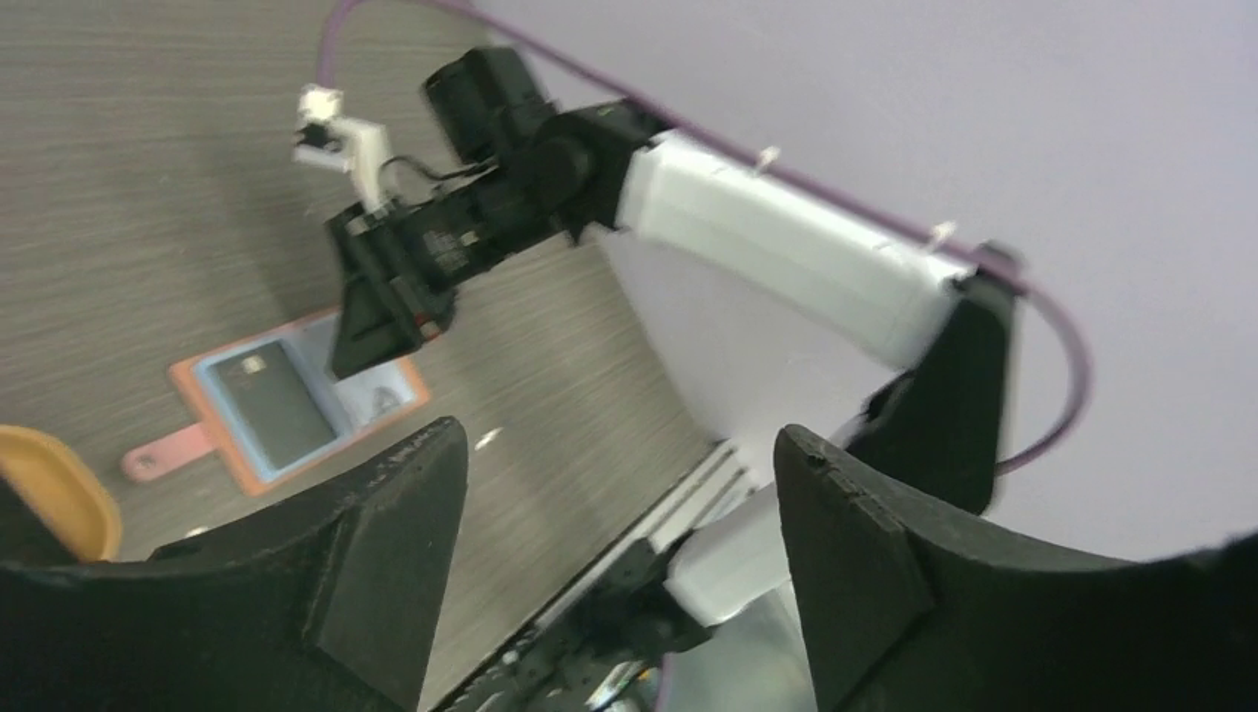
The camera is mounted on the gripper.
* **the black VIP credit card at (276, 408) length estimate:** 8.4 cm.
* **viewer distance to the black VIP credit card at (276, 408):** 46.0 cm.
